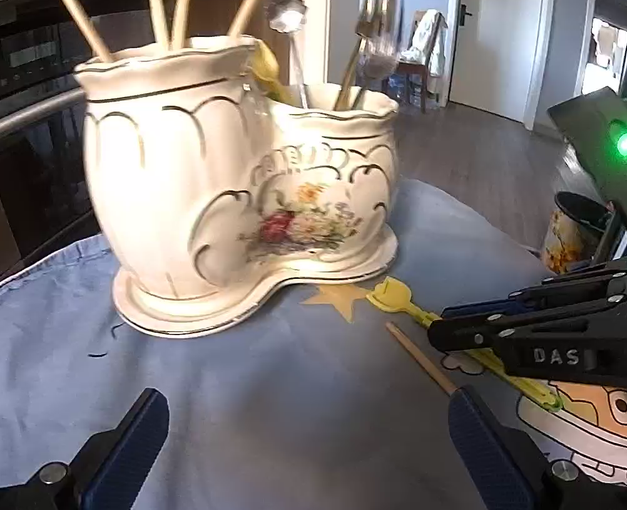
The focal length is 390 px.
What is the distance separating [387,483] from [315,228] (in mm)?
130

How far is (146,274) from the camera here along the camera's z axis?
0.173 m

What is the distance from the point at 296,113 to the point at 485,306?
0.141 meters

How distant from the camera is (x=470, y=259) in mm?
285

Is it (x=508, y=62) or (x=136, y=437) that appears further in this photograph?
(x=508, y=62)

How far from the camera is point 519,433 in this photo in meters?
0.079

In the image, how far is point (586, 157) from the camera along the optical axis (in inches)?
4.15

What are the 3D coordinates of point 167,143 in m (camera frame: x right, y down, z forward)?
(-0.056, -0.044, 0.137)

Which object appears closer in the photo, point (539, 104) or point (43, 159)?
point (43, 159)

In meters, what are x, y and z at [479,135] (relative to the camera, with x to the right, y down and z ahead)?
(1.216, -0.898, 2.563)

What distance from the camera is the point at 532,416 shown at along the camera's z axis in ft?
0.552

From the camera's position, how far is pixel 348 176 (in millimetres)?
189

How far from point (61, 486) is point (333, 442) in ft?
0.409

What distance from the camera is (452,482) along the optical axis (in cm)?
14.0

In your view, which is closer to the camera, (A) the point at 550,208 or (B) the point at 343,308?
(B) the point at 343,308

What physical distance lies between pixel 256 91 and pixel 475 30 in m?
3.728

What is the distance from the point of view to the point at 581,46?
2.400 metres
